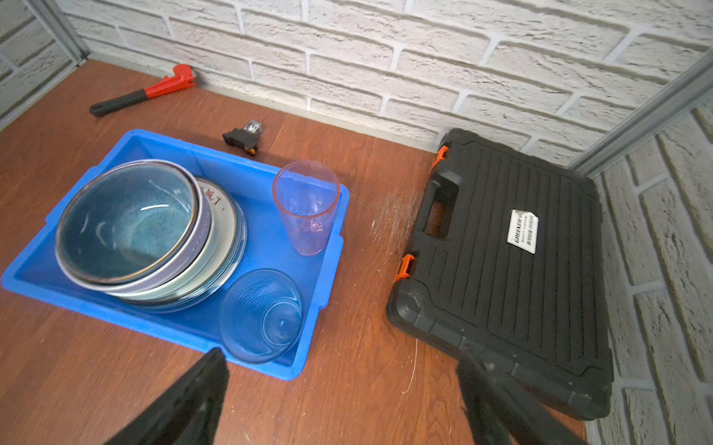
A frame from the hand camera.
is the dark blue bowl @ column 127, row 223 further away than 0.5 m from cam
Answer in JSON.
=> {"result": false}
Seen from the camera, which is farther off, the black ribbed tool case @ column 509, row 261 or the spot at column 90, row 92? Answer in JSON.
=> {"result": "spot at column 90, row 92"}
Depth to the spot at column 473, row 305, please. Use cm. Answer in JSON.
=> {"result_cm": 33.2}
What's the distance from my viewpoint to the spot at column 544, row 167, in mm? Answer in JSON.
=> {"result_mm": 447}
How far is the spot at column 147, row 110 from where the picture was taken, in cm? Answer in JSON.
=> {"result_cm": 54.8}
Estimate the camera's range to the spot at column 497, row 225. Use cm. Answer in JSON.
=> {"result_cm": 39.0}
